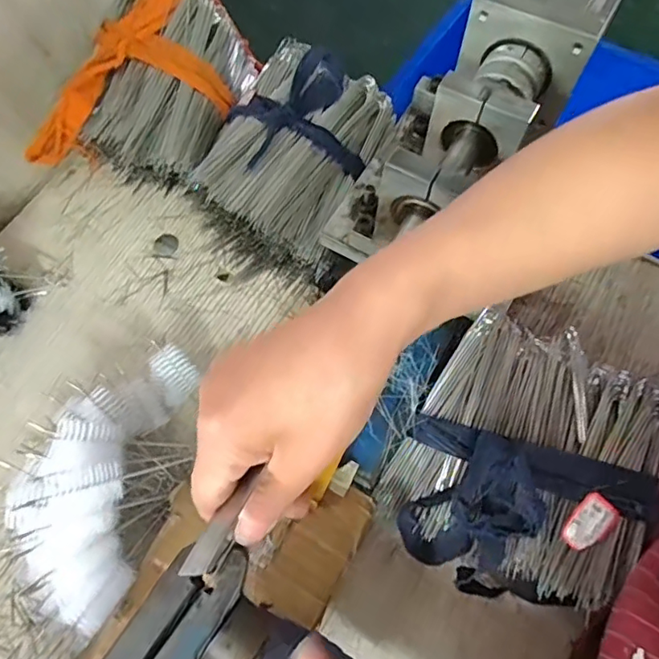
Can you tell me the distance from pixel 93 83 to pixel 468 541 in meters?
0.460

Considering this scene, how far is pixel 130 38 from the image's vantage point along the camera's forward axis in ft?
1.477

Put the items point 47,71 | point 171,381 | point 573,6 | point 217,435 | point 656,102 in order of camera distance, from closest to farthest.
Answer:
point 217,435 < point 656,102 < point 573,6 < point 171,381 < point 47,71

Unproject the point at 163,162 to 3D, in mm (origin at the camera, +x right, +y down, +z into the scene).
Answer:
(-146, -147, 466)

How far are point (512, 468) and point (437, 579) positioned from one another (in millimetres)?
109

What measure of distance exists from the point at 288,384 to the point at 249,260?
288 mm

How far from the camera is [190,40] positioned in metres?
0.455

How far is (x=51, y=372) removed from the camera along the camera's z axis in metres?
0.438

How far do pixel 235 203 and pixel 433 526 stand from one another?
0.283m

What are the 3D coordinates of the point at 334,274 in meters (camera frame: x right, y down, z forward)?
(0.004, -0.048, 0.472)

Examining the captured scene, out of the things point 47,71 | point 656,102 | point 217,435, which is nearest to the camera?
point 217,435

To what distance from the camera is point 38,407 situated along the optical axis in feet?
1.387

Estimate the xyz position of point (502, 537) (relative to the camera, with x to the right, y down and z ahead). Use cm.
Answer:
(10.6, 12.8, 33.1)

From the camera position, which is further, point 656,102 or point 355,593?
point 355,593

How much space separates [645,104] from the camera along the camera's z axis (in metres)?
0.259

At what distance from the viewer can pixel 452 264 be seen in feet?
0.749

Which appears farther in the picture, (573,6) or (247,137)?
(247,137)

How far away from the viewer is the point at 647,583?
0.274m

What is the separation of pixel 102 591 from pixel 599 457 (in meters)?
0.325

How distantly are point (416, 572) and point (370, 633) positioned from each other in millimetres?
52

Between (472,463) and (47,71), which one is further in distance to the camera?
(47,71)

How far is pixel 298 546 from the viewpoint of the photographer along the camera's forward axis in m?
0.345

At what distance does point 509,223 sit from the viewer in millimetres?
237
